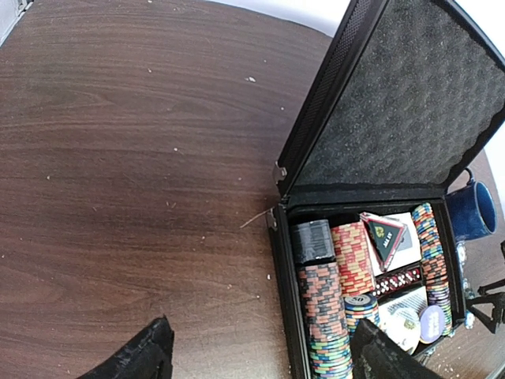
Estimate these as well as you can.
If a tool sits on the right side of the dark blue cup in the camera's view and pushes it sideways, will the dark blue cup move away from the gripper? Return JSON. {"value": "no"}
In a top-to-bottom list of what's in the photo, would the purple disc be placed after the dark blue cup? Return JSON. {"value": "yes"}
If I pad the canvas so the purple disc ends up centred, which side needs no padding, right or left? Return JSON. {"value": "left"}
